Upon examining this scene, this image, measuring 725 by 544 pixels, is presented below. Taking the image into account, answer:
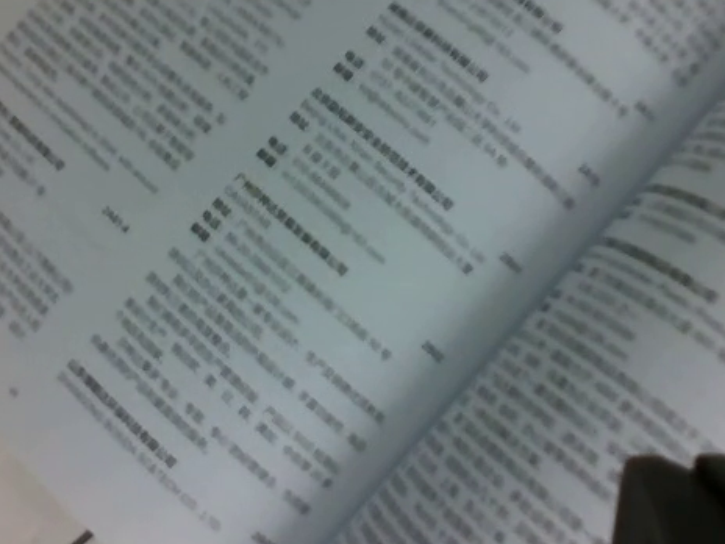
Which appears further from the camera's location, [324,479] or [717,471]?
[324,479]

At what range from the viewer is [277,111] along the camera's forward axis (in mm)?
307

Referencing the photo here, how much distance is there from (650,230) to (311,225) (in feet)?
0.333

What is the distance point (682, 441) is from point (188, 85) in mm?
185

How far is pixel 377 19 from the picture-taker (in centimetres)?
31.2

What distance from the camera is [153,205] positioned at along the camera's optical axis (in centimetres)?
30.6

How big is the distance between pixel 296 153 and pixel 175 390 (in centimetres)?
8.5

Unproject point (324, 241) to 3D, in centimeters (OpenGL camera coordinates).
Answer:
(-1.2, 1.0, -30.0)

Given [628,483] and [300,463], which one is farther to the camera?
[300,463]

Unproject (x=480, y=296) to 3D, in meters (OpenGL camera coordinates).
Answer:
(0.036, -0.007, -0.294)

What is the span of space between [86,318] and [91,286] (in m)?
0.010

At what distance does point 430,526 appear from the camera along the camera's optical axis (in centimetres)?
27.2

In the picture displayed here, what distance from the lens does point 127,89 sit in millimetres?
313

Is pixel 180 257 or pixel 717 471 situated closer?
pixel 717 471

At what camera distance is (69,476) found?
29.6 cm

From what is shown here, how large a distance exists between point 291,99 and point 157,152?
0.047 meters

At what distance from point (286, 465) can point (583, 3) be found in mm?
172

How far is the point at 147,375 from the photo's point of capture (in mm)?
298

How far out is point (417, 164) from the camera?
0.988ft

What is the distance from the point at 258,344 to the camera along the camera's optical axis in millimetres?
296

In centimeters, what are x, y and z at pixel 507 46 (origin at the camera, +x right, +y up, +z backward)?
(4.6, 7.2, -30.6)
